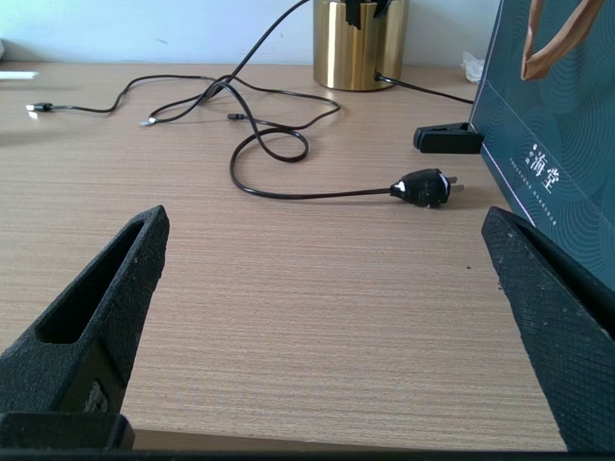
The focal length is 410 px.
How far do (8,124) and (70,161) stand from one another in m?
0.139

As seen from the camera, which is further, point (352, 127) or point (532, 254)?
point (352, 127)

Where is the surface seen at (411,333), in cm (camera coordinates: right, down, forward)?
(6.2, 6.1, 24.9)

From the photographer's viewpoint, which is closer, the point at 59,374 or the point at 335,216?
the point at 59,374

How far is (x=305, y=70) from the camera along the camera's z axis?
62.1 cm

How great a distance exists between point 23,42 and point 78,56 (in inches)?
3.29

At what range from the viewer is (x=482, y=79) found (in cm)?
43.1

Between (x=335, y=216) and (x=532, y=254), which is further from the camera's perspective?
(x=335, y=216)

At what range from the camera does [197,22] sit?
607 millimetres

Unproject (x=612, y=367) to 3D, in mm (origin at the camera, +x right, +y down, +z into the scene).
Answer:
(53, 24, 73)

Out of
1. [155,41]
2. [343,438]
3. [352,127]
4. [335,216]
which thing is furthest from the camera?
[155,41]

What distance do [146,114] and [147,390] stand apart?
375 millimetres

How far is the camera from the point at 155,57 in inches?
25.35

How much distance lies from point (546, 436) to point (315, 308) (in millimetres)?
136

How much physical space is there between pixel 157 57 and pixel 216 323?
1.783 feet

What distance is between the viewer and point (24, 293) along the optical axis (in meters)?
0.268

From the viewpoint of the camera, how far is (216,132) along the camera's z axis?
45.5 centimetres

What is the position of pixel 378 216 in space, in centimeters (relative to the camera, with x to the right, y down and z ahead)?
(5.8, -1.1, 34.3)

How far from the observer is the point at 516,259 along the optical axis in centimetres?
10.6

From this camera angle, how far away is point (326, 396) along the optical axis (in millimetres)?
216

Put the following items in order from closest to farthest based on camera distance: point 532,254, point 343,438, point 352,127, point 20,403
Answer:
point 20,403 < point 532,254 < point 343,438 < point 352,127

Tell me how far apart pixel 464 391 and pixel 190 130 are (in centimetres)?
37.6

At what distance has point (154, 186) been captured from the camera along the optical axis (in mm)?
370
